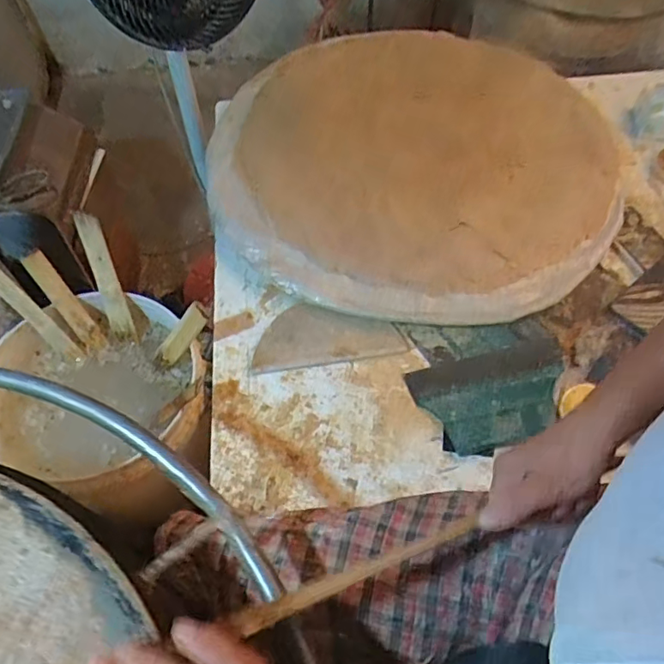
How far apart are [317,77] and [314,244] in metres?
0.356

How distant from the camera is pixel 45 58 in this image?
221.4 cm

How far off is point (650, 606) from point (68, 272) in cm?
113.6

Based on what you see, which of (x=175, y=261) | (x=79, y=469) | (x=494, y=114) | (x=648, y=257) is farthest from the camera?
(x=175, y=261)

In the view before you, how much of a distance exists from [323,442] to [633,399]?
0.376 meters

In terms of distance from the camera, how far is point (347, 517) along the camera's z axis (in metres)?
0.522

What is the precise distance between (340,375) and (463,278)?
0.729 feet

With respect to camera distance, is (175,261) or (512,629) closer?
(512,629)

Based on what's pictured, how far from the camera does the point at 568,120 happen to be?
0.987m

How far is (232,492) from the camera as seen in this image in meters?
0.632

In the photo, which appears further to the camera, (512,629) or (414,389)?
(414,389)

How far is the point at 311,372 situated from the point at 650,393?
425 millimetres

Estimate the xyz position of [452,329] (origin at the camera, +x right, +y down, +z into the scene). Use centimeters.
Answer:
(16.8, -0.3, 74.3)

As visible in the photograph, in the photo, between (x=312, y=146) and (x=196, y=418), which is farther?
(x=312, y=146)

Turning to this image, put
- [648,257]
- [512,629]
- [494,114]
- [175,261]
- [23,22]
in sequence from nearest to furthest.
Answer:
[512,629]
[648,257]
[494,114]
[175,261]
[23,22]

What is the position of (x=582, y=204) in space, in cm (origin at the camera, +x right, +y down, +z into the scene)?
(40.6, -20.7, 86.5)

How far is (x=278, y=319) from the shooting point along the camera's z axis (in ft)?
2.534

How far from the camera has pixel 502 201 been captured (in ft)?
2.737

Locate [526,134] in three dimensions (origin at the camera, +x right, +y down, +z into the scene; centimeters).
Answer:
(35.4, -36.1, 97.2)

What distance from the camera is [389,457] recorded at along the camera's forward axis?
0.660 meters

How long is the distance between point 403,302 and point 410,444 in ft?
0.649

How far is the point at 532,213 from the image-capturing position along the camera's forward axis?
2.806ft

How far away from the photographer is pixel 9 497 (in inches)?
17.38
